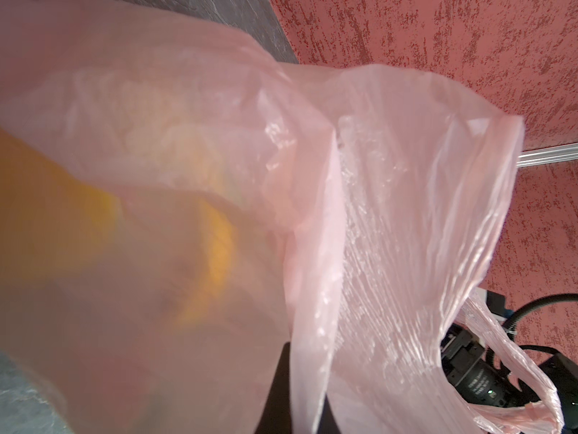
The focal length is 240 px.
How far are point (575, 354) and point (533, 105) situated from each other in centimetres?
59.3

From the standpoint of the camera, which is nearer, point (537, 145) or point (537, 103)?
point (537, 103)

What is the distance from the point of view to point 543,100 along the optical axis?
555mm

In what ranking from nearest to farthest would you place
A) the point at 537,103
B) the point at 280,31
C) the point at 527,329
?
the point at 280,31 < the point at 537,103 < the point at 527,329

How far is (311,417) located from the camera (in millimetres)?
62

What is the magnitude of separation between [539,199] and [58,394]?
1.07 m

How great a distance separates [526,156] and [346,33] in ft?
2.33

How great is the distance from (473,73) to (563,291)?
60.3 cm

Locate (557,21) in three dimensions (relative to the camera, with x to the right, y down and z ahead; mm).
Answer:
(468, -317, 406)

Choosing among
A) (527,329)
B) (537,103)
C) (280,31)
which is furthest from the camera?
(527,329)

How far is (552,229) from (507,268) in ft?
0.53

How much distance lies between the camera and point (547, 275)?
66.1 centimetres

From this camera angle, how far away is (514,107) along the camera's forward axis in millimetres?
585

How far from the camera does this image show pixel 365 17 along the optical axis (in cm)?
43.8

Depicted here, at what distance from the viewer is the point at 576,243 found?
2.140ft

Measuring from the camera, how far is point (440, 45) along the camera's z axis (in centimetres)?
46.6

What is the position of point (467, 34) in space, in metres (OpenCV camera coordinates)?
(0.335, -0.319, 0.442)

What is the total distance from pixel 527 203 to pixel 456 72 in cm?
50.1

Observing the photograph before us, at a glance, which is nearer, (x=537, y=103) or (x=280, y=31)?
(x=280, y=31)

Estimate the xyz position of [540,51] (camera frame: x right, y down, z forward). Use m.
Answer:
(0.491, -0.300, 0.454)

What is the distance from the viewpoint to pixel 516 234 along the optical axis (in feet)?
2.36

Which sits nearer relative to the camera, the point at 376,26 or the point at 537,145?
the point at 376,26

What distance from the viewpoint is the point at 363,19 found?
1.445 feet
